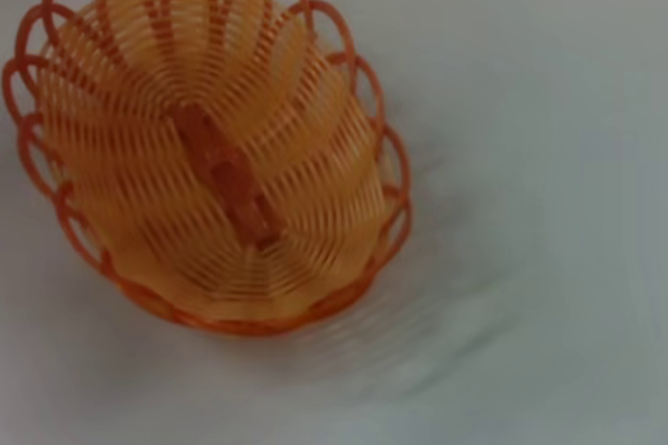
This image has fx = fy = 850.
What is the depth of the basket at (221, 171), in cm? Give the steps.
True size ≈ 14.6 cm
Edge pixels: (21, 158), (407, 158)
Size in the image = 407 - 21 = 386 px
Depth = focal length · true size / size in the image = 850 · 14.6 / 386 = 32.2 cm
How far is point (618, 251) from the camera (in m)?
0.34
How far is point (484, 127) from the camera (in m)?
0.36
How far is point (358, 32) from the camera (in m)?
0.38
